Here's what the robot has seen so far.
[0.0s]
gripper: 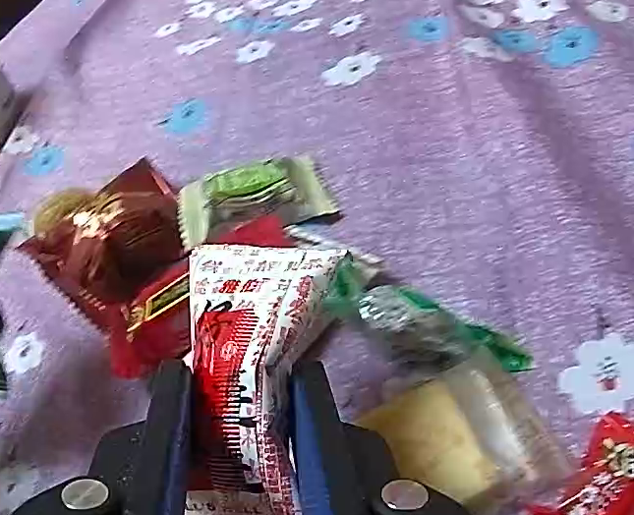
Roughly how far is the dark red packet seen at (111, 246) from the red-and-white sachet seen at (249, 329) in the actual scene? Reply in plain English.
Measured point to point, the dark red packet seen at (111, 246) and the red-and-white sachet seen at (249, 329) are 11.0 centimetres apart.
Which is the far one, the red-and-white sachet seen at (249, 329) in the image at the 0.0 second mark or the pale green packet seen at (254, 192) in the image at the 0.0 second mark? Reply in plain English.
When the red-and-white sachet seen at (249, 329) in the image at the 0.0 second mark and the pale green packet seen at (254, 192) in the image at the 0.0 second mark are compared by camera distance, the farther is the pale green packet.
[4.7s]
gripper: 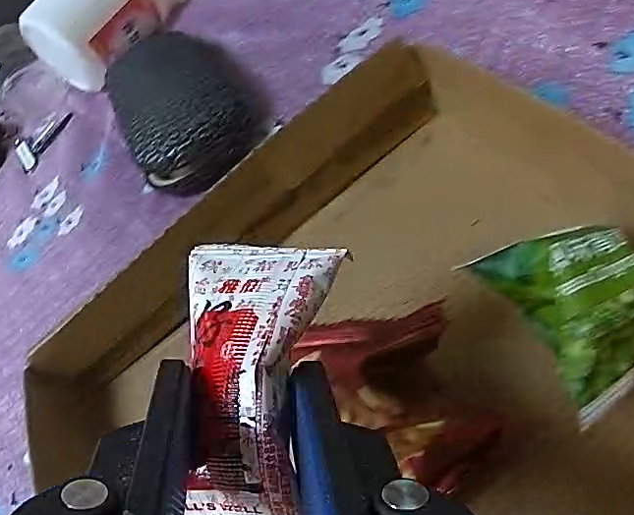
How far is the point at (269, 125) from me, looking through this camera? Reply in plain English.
Looking through the camera, the point at (269, 125) is about 29.3 centimetres away.
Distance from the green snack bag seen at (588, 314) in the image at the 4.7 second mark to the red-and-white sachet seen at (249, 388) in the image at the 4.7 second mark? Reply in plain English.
Going straight from the red-and-white sachet seen at (249, 388) in the image at the 4.7 second mark to the green snack bag seen at (588, 314) in the image at the 4.7 second mark covers 8.3 centimetres.
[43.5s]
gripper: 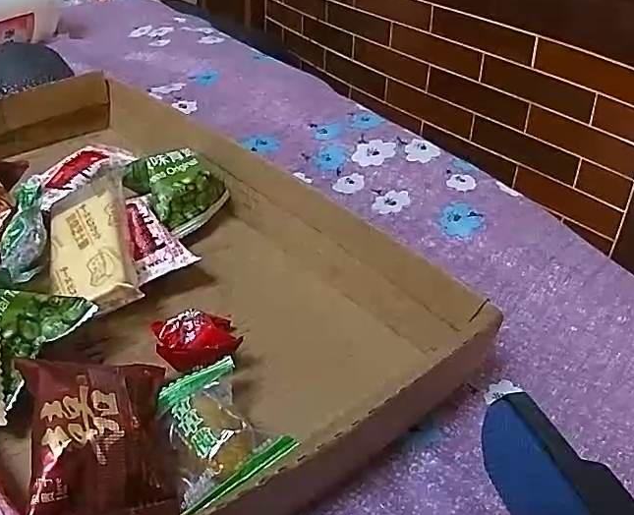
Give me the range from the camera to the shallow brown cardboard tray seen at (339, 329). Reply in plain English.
From the viewpoint of this photo, the shallow brown cardboard tray seen at (339, 329) is 25.2 centimetres away.
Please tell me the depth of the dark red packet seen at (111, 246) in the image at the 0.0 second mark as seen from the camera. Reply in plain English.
The dark red packet seen at (111, 246) in the image at the 0.0 second mark has a depth from the camera of 20.8 centimetres.
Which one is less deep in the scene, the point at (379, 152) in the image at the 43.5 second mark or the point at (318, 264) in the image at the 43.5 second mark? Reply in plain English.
Of the point at (379, 152) in the image at the 43.5 second mark and the point at (318, 264) in the image at the 43.5 second mark, the one in front from the camera's view is the point at (318, 264) in the image at the 43.5 second mark.
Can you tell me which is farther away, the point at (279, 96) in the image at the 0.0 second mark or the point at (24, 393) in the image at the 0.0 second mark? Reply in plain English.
Depth comparison of the point at (279, 96) in the image at the 0.0 second mark and the point at (24, 393) in the image at the 0.0 second mark: the farther is the point at (279, 96) in the image at the 0.0 second mark.
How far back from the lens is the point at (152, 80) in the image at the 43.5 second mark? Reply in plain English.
Relative to the camera, the point at (152, 80) in the image at the 43.5 second mark sits at a depth of 45.2 centimetres.
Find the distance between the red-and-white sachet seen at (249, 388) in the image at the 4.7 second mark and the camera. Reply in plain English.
The distance from the camera to the red-and-white sachet seen at (249, 388) in the image at the 4.7 second mark is 11.0 centimetres.
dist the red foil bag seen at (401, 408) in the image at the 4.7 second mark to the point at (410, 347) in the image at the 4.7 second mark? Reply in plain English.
Taking depth into account, the red foil bag seen at (401, 408) in the image at the 4.7 second mark and the point at (410, 347) in the image at the 4.7 second mark are 1.8 centimetres apart.
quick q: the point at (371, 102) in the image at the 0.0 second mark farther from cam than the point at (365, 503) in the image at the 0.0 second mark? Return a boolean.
True
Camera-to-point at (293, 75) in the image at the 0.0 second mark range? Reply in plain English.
The camera depth at the point at (293, 75) in the image at the 0.0 second mark is 28.6 centimetres.
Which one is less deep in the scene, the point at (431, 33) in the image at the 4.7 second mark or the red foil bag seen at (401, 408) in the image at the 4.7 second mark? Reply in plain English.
Weighing the point at (431, 33) in the image at the 4.7 second mark against the red foil bag seen at (401, 408) in the image at the 4.7 second mark for camera distance, the nearer is the red foil bag seen at (401, 408) in the image at the 4.7 second mark.
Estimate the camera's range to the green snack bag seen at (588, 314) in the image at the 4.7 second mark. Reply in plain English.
The estimated depth of the green snack bag seen at (588, 314) in the image at the 4.7 second mark from the camera is 13.6 centimetres.
